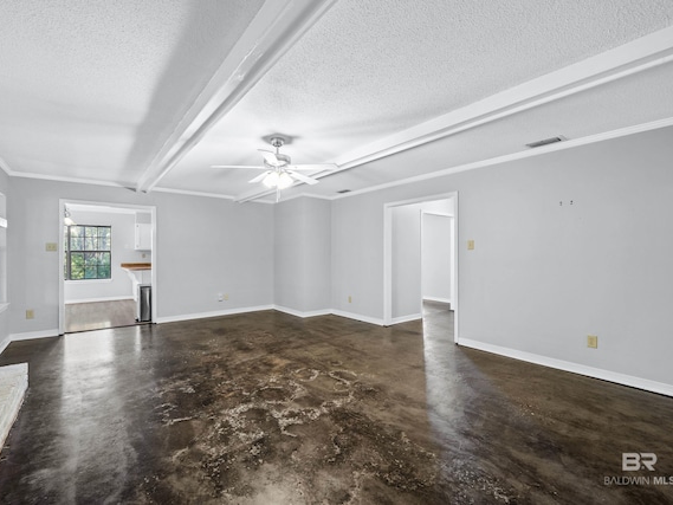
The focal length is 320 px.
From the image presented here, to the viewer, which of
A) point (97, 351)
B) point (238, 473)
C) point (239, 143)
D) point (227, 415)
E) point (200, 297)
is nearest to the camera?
point (238, 473)

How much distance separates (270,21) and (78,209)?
9.07 m

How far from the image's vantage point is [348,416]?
250 centimetres

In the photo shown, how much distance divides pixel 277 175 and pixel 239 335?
264cm

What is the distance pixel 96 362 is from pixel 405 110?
424 centimetres

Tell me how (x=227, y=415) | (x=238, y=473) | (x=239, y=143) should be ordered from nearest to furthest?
(x=238, y=473) → (x=227, y=415) → (x=239, y=143)

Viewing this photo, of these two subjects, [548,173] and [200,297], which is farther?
[200,297]

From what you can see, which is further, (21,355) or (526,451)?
(21,355)

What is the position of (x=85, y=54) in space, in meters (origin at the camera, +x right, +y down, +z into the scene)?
(-1.54, -1.21, 1.92)

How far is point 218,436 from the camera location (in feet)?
7.19

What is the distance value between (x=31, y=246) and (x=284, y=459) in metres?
5.13

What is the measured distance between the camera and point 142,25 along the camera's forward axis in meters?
1.69

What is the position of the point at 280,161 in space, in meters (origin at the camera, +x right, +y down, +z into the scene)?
(-0.60, -0.96, 3.41)

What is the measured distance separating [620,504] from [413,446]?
1.03 m

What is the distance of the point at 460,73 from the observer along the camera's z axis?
2.23 meters

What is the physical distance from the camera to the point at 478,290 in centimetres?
431

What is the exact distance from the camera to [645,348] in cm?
312

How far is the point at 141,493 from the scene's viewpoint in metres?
1.65

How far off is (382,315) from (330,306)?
4.54 ft

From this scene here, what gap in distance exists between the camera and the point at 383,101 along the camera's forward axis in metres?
2.59

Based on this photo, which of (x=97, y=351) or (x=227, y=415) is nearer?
(x=227, y=415)

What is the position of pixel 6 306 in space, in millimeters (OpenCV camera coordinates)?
(-4456, 735, 4179)

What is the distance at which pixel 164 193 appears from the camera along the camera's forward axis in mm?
5755
